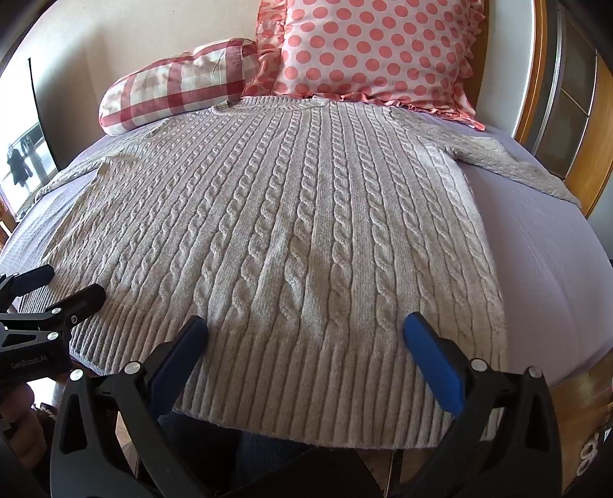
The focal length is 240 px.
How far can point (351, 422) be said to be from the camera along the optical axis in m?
0.08

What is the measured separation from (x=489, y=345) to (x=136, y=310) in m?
0.20

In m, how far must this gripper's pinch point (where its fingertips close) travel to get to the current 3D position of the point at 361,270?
0.04

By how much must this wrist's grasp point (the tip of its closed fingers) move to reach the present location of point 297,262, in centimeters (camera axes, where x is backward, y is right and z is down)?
(-0.6, -0.6, -2.9)

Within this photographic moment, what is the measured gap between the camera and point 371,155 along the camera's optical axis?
0.740 ft

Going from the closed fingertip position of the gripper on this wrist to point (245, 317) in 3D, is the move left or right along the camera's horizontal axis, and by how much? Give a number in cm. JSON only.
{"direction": "left", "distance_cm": 3.1}

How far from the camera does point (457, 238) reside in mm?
147

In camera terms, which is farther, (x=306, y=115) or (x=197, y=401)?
(x=306, y=115)

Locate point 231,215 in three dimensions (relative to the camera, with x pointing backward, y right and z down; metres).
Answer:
(-0.165, -0.054, -0.025)

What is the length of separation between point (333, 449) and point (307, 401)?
2.6cm

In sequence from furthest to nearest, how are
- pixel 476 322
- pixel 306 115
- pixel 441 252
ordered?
pixel 306 115 > pixel 441 252 > pixel 476 322

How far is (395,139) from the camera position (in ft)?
0.84

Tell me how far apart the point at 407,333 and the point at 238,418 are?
86mm

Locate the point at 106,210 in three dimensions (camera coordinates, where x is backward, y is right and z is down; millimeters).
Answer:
(-181, -210, -41)

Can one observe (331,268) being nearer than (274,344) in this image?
No

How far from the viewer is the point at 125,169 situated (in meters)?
0.24

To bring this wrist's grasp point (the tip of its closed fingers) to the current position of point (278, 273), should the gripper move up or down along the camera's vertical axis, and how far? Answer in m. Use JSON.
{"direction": "up", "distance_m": 0.023}

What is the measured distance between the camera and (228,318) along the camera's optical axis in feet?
0.37

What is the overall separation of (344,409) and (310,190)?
0.15 metres

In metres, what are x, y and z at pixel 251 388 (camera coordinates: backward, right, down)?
(-0.090, -0.024, 0.062)

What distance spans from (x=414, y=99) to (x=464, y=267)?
43.6cm

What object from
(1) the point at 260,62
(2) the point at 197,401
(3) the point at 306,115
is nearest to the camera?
(2) the point at 197,401

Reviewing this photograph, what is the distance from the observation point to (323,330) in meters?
0.11

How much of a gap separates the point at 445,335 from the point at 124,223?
253 millimetres

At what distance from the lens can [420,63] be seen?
0.33m

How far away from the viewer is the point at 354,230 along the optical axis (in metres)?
0.15

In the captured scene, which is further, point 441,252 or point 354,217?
point 354,217
